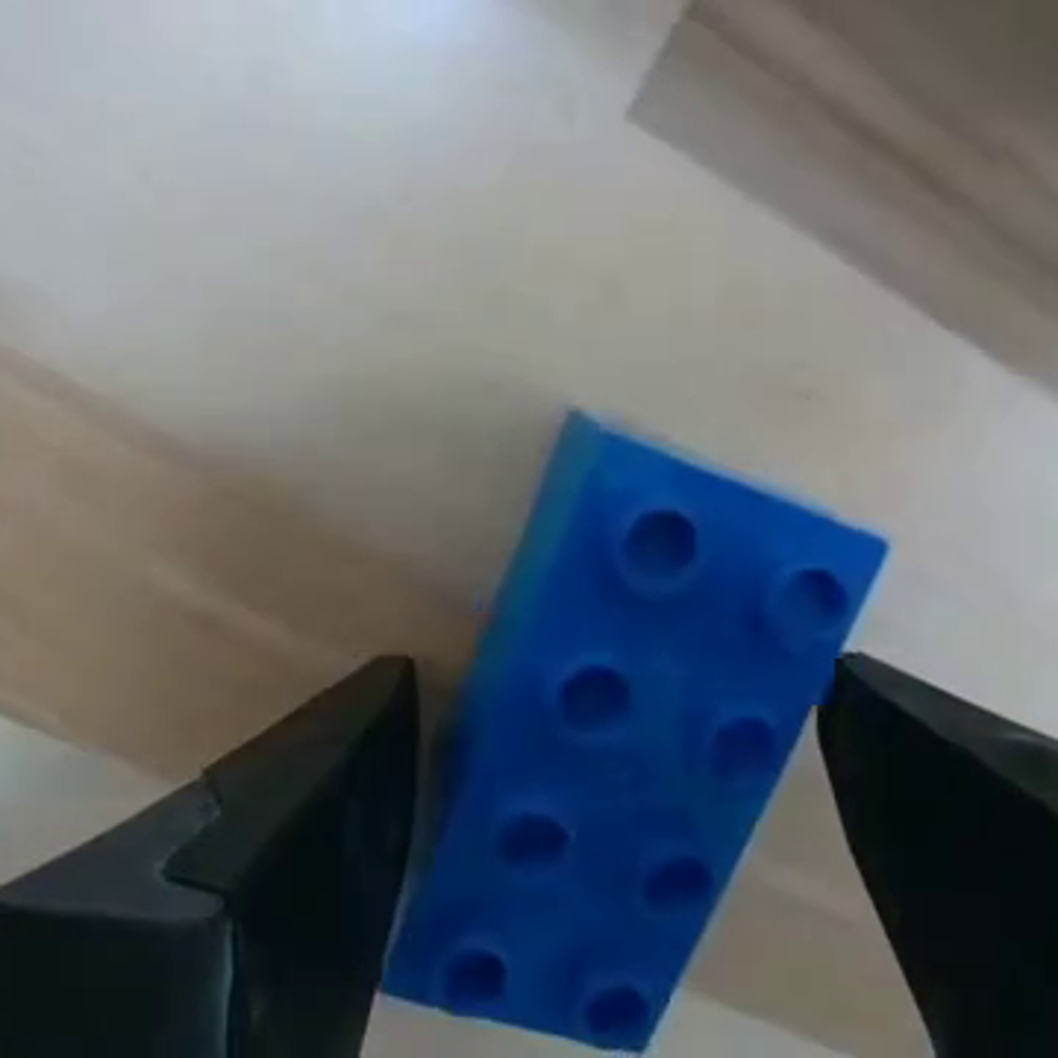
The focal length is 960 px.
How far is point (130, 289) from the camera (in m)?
0.10
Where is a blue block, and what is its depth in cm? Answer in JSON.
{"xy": [689, 583], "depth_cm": 9.3}
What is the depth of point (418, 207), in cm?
9.8
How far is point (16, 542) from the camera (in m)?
0.10
